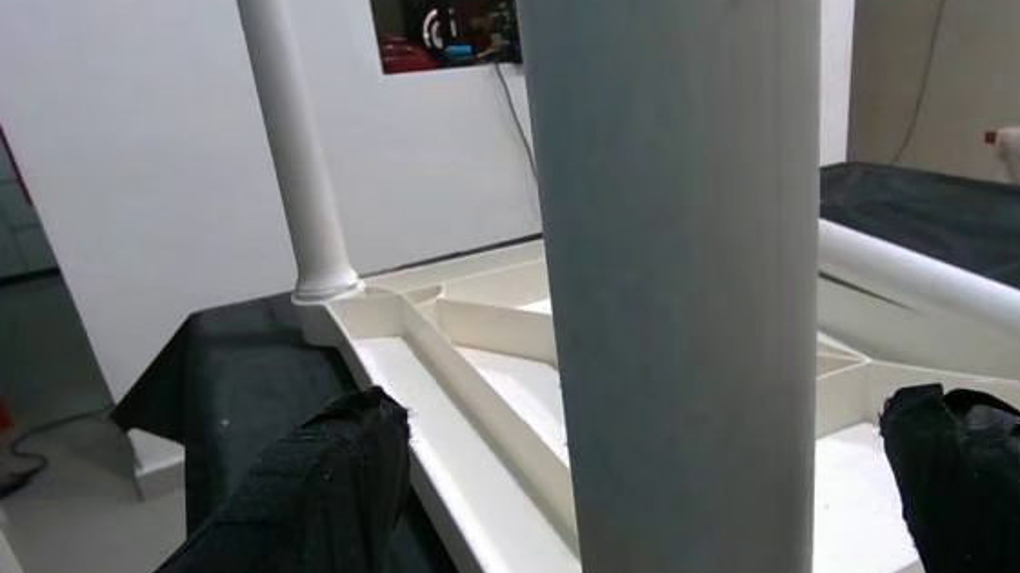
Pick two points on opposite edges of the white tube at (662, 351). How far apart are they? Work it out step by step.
Physical size: about 3.4 cm
Edges: (559, 351), (813, 351)
Size in pixels = 813 - 559 = 254 px
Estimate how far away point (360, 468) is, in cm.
8.7
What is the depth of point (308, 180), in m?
0.513
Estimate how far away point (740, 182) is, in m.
0.083
